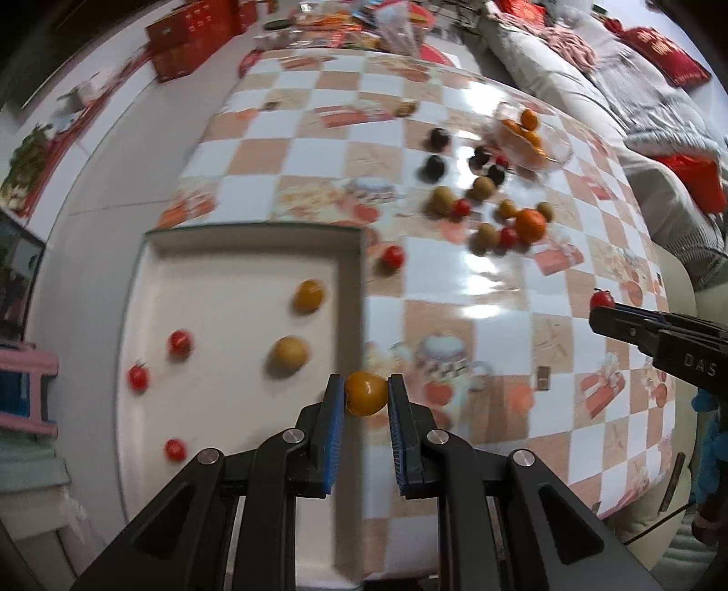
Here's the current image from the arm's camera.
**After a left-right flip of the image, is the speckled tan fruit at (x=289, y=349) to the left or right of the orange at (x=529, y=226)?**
right

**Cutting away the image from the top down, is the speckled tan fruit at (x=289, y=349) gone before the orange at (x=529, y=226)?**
no

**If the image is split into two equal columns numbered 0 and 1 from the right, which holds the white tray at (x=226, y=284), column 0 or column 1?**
column 1

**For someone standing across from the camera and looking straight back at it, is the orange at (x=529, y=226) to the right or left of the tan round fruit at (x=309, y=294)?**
left

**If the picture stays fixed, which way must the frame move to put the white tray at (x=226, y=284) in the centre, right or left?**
left

